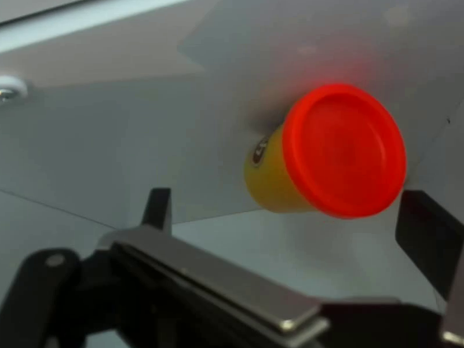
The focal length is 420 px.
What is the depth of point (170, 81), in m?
0.15
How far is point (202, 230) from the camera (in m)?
0.37
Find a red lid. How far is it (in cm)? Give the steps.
Position in the image: (346, 150)
Edge pixels: (329, 85), (358, 216)
Size in the image = sqrt((358 - 329)^2 + (216 - 85)^2) = 134 px
Actual size: about 5.0 cm
Distance = focal length * actual size / size in the image = 420 * 5.0 / 134 = 15.7 cm
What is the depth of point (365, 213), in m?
0.15
